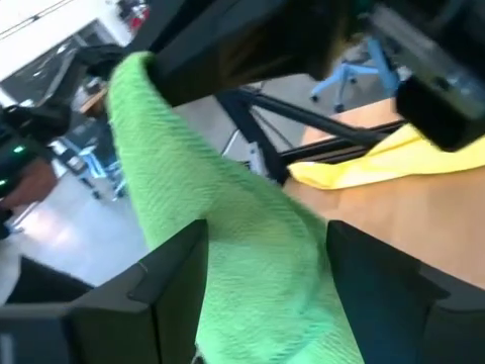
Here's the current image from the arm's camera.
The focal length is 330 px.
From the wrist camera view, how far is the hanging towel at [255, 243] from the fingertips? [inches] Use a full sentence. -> The hanging towel at [255, 243] sits 0.3 in from the gripper's fingertips.
